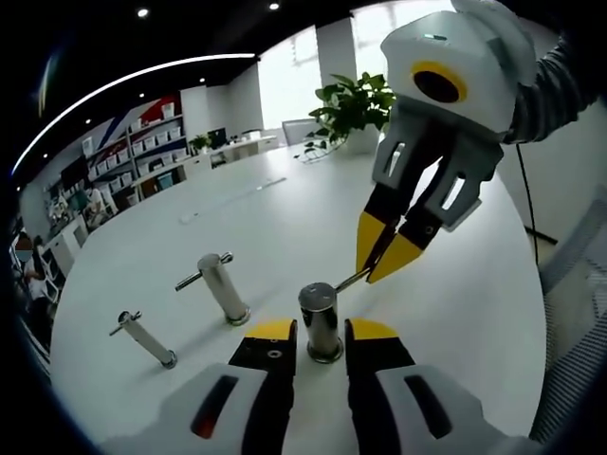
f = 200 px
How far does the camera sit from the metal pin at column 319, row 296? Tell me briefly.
Looks like 9.8cm.

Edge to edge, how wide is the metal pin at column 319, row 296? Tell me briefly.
Something like 1.7cm.

